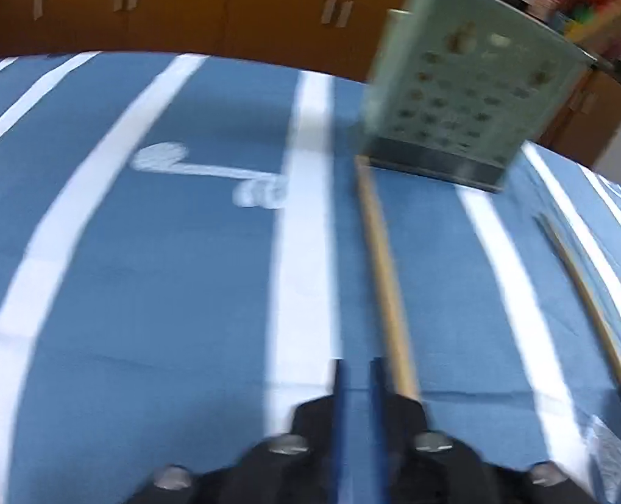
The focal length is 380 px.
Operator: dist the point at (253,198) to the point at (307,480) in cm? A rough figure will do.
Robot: 16 cm
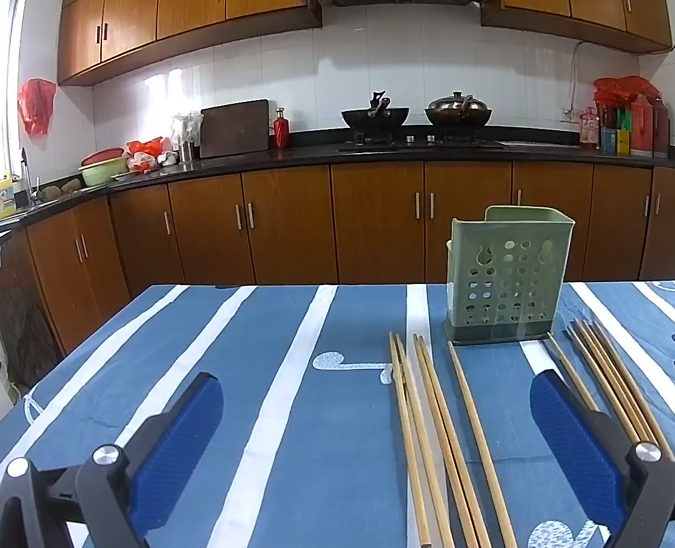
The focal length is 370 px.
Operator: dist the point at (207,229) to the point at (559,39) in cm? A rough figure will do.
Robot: 220 cm
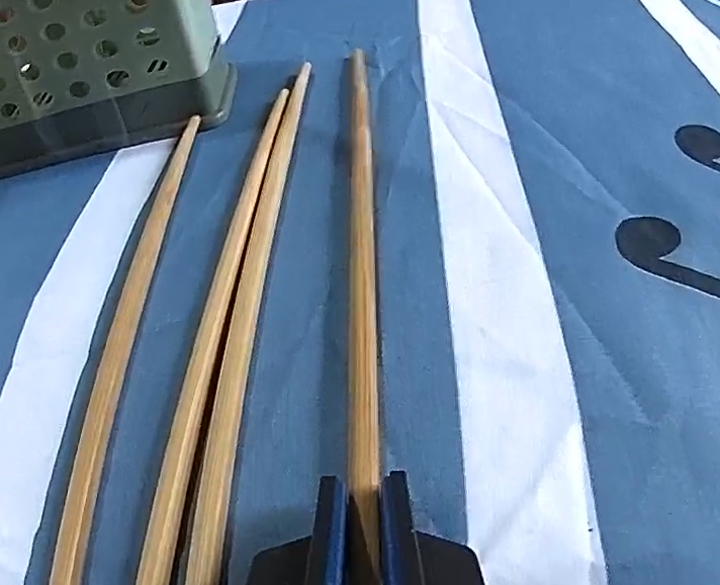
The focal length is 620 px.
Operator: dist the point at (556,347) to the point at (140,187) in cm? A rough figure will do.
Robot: 16 cm
